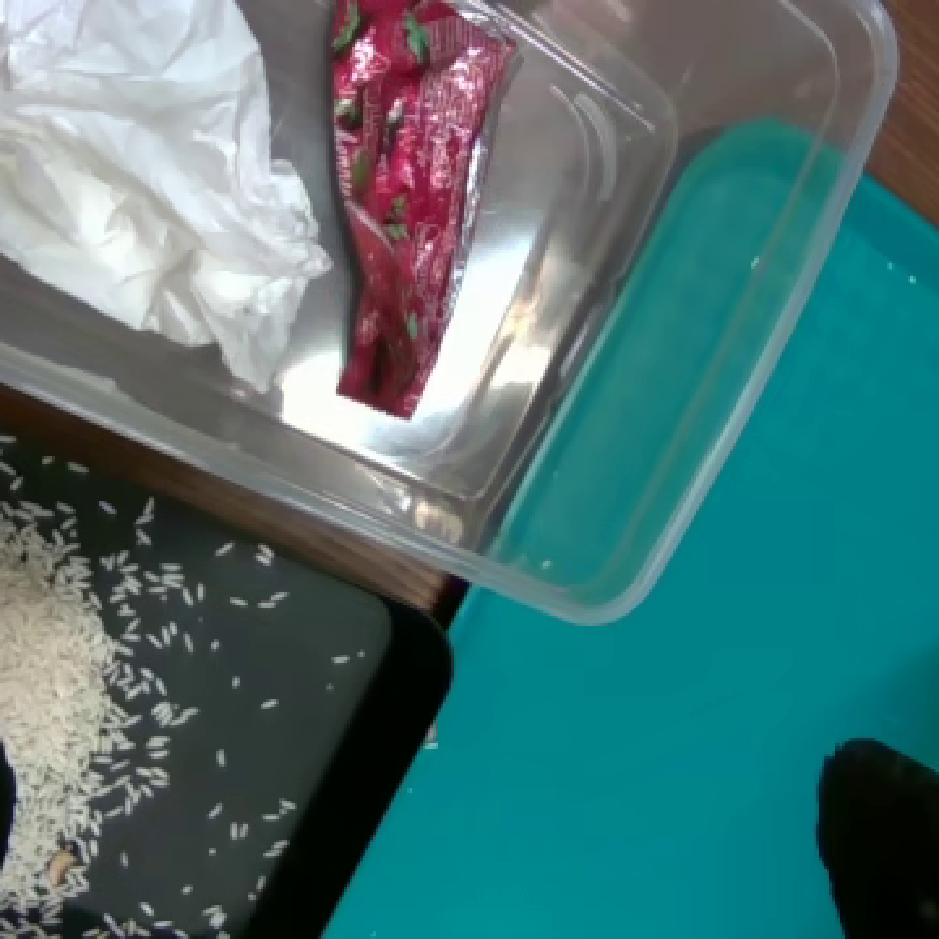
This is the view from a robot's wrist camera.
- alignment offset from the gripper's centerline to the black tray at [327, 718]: 3.5 cm left / 15.3 cm down.
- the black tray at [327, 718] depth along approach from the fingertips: 17.7 cm.
